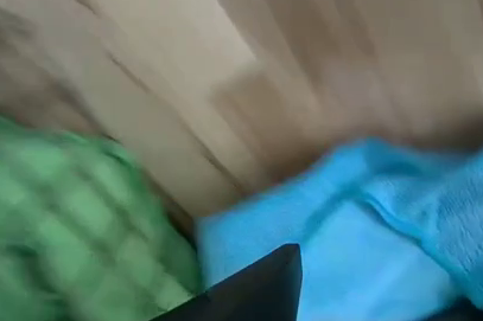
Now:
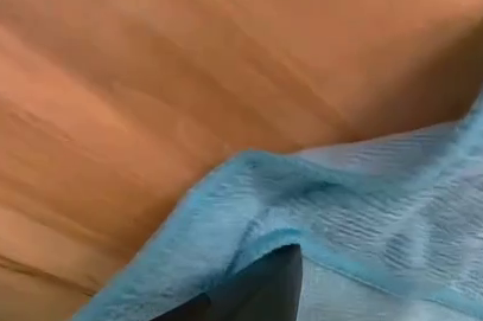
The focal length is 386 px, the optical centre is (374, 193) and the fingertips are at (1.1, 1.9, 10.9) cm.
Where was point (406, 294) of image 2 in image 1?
[414, 242]
